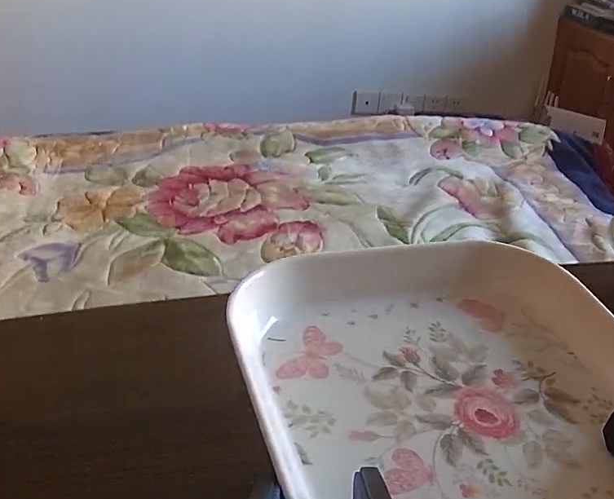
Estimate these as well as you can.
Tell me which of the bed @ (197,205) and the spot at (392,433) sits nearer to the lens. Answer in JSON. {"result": "spot at (392,433)"}
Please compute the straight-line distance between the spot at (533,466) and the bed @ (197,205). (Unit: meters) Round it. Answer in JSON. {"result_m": 0.84}
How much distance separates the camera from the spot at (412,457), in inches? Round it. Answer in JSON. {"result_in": 7}
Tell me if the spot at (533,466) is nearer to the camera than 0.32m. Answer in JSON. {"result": true}
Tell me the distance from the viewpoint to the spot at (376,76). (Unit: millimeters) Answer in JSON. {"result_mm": 2011}
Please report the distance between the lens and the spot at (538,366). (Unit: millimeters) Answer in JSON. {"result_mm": 205}
